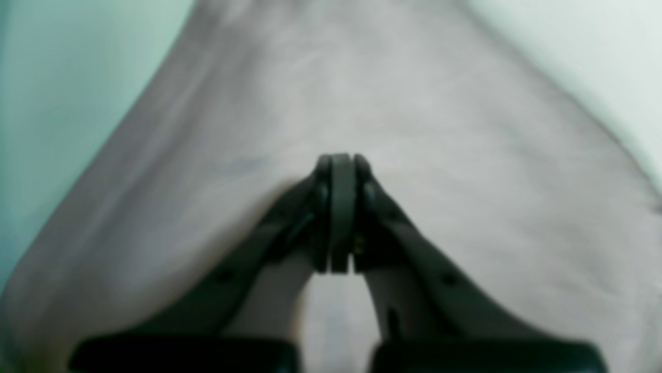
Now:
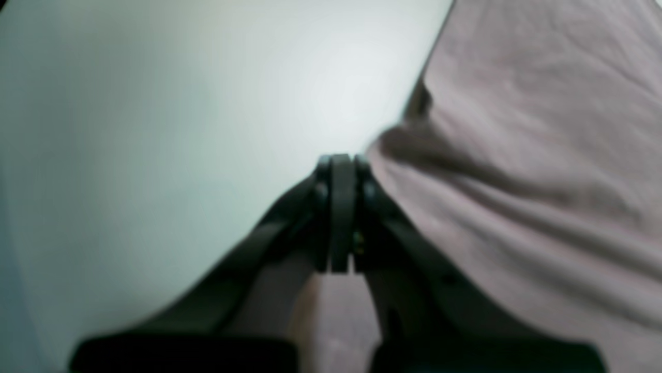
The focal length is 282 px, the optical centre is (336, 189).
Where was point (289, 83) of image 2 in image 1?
out of view
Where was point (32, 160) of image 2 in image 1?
out of view
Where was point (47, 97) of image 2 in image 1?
out of view
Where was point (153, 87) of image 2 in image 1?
out of view
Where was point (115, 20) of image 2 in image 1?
out of view
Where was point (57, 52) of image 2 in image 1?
out of view
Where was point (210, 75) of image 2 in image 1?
out of view
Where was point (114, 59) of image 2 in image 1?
out of view
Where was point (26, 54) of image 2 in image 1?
out of view
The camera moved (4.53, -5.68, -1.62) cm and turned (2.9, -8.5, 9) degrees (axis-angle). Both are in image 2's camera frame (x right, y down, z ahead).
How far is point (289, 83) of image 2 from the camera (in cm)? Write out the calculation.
In image 1: out of view, so can't triangulate
Depth ≈ 15.9 cm
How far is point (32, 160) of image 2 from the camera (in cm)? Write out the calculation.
In image 1: out of view, so can't triangulate
Depth ≈ 14.0 cm
